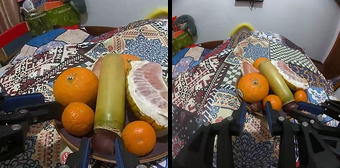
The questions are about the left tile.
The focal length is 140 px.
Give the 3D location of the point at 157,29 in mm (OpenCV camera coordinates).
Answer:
(216, -179, 359)

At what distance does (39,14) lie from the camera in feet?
4.357

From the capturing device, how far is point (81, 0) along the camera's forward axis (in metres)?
1.343

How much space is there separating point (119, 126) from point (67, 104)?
7.0 centimetres

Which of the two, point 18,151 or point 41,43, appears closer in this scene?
point 18,151

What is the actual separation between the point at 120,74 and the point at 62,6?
4.930 ft

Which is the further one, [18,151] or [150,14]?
[150,14]

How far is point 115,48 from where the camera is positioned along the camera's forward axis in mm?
342

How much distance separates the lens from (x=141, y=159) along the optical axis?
0.336ft

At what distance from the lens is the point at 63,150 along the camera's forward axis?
152mm

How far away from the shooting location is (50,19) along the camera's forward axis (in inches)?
51.56

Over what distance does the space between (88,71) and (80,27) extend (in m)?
0.871

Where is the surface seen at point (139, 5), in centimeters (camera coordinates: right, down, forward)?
(48.8, -78.2, 107.8)

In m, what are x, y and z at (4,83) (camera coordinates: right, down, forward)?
(-0.213, -0.012, 0.325)

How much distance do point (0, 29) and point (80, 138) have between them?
72.22 inches

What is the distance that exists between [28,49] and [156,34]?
785mm

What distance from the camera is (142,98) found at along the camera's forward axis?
0.130 meters

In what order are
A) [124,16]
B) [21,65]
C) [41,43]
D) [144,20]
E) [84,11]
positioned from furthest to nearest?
[84,11], [124,16], [41,43], [144,20], [21,65]

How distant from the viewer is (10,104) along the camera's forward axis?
0.136 metres

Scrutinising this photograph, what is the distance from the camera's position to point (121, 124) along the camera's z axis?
12.7cm

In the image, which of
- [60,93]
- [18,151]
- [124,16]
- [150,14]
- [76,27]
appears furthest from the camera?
[124,16]

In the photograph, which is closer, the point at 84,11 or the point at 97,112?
the point at 97,112

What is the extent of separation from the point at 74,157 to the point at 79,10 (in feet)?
5.367
